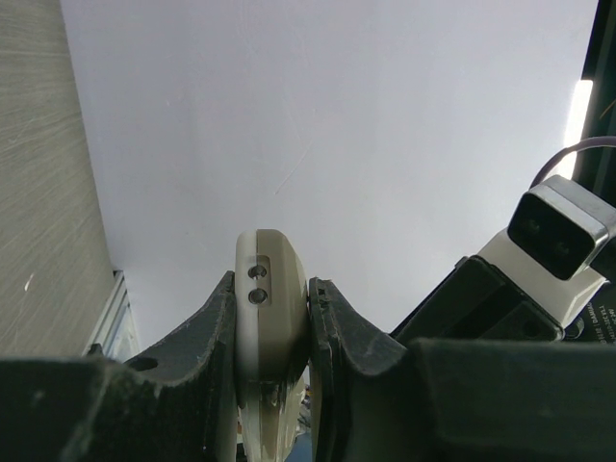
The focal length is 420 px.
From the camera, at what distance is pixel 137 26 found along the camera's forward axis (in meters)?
0.638

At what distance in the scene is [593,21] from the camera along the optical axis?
0.809 m

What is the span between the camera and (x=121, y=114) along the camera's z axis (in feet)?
2.218

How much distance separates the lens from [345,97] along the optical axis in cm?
75.3

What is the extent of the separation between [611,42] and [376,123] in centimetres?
208.9

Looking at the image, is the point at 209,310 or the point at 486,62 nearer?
the point at 209,310

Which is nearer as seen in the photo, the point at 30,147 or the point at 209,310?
the point at 209,310

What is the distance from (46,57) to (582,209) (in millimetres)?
600

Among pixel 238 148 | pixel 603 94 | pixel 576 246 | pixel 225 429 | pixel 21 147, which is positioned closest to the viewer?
pixel 225 429

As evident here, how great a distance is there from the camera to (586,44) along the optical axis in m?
0.822

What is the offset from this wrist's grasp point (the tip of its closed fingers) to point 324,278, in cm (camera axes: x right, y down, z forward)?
(4.5, 8.2, 73.2)

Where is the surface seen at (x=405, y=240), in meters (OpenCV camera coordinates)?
(0.206, 0.019, 0.889)

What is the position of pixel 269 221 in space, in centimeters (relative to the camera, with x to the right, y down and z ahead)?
(-7.6, -1.8, 80.7)

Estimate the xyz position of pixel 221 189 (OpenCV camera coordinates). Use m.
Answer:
(-0.159, -0.077, 0.762)

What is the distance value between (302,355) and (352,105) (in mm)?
699

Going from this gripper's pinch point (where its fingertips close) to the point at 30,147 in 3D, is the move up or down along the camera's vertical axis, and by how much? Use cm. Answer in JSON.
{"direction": "up", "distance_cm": 11.3}

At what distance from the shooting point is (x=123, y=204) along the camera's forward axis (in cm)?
73.0

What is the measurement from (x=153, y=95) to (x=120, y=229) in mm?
247

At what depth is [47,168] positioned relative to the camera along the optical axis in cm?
49.3

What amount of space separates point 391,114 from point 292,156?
202 mm

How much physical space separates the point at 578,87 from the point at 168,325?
0.960m

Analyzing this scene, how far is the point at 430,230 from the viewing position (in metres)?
0.894

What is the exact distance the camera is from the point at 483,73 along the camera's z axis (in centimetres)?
79.4

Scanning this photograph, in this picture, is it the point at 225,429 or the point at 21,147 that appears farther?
the point at 21,147

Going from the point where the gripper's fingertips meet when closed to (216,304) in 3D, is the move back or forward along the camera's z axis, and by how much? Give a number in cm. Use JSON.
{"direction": "back", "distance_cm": 3.9}

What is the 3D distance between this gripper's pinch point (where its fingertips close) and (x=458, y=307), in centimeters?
12.3

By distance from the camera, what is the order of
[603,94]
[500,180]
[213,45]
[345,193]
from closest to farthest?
1. [213,45]
2. [345,193]
3. [500,180]
4. [603,94]
